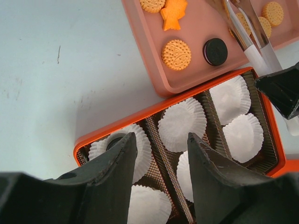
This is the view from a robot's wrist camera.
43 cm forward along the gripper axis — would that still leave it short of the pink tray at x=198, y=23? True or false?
False.

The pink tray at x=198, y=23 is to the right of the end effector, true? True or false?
True.

